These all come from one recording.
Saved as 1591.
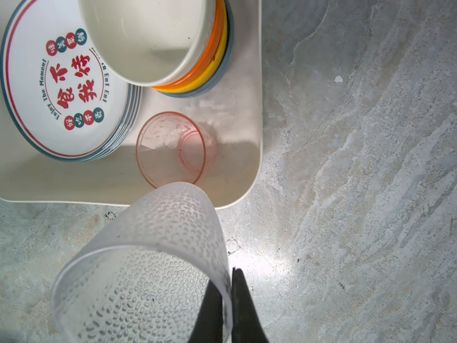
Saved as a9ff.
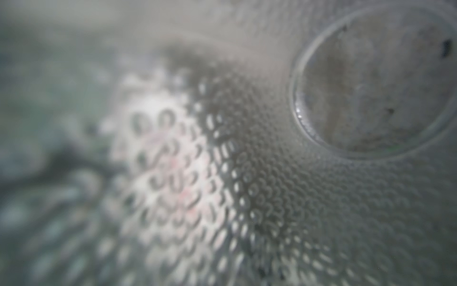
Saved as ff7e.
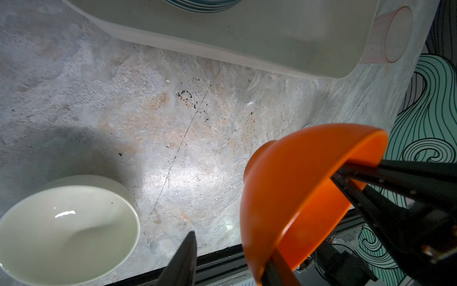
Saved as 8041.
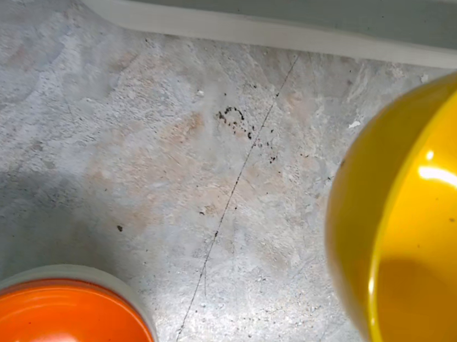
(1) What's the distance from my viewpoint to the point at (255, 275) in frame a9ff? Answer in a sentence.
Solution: The scene depth at the point at (255, 275) in frame a9ff is 6.0cm.
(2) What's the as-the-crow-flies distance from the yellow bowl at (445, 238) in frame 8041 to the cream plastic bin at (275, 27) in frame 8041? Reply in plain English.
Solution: Straight-line distance, the yellow bowl at (445, 238) in frame 8041 to the cream plastic bin at (275, 27) in frame 8041: 14.2cm.
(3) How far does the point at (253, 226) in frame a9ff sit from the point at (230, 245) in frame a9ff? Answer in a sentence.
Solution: The point at (253, 226) in frame a9ff lies at a distance from the point at (230, 245) in frame a9ff of about 1.7cm.
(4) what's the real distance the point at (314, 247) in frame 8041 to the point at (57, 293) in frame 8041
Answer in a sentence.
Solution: A string stretched from the point at (314, 247) in frame 8041 to the point at (57, 293) in frame 8041 would measure 19.9cm.
